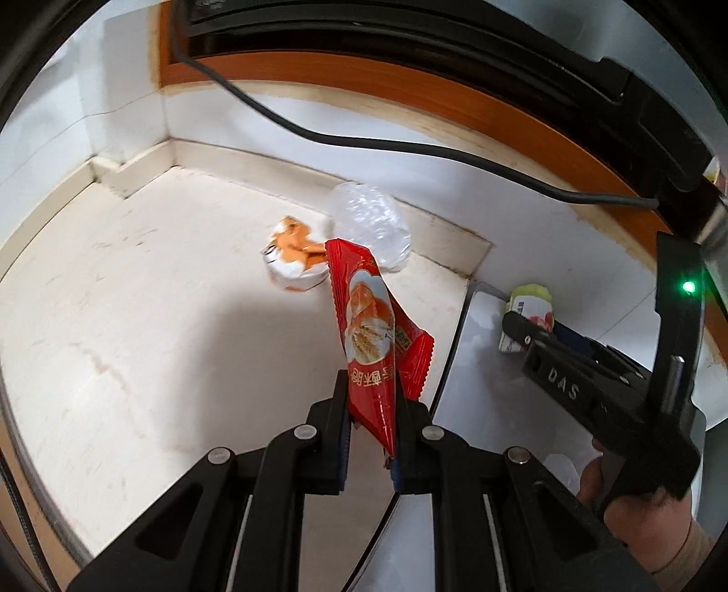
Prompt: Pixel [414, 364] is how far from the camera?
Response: Approx. 11.0 cm.

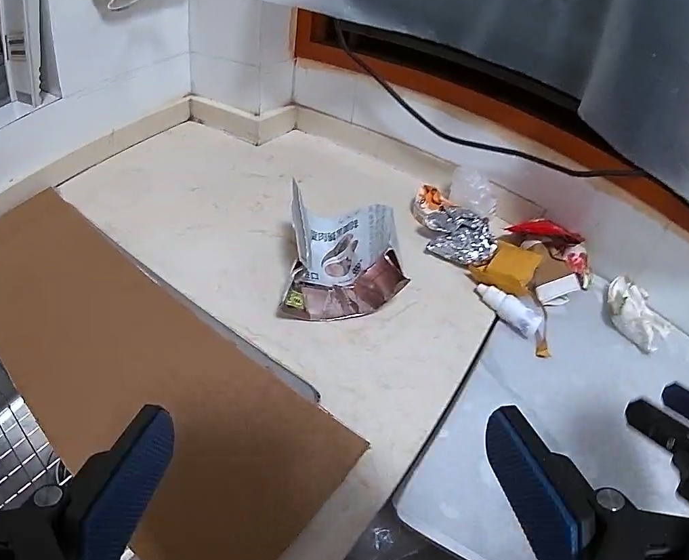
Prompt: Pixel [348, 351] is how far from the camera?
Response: Approx. 33.7 cm.

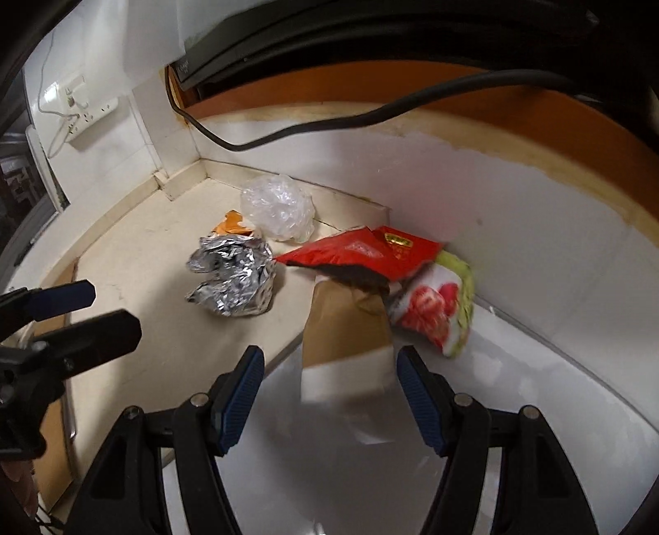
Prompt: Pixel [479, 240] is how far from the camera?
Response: Approx. 13.0 cm.

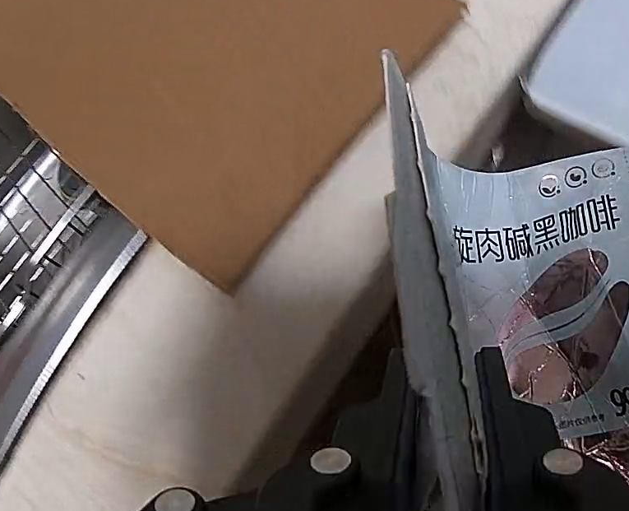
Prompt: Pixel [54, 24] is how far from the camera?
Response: Approx. 28.0 cm.

